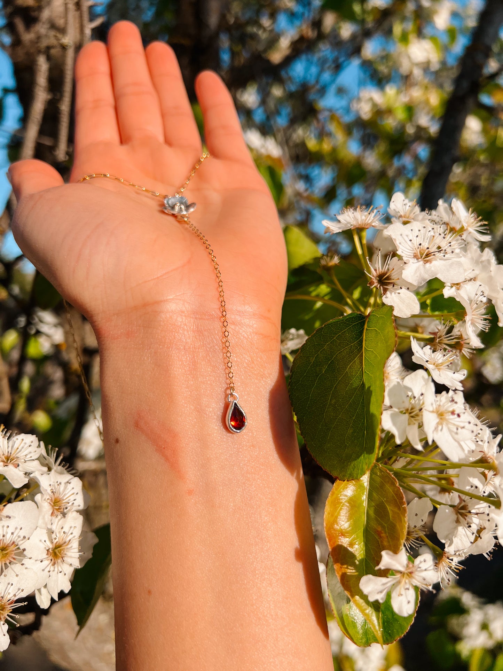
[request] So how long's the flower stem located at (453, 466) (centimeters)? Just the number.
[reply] 2.9
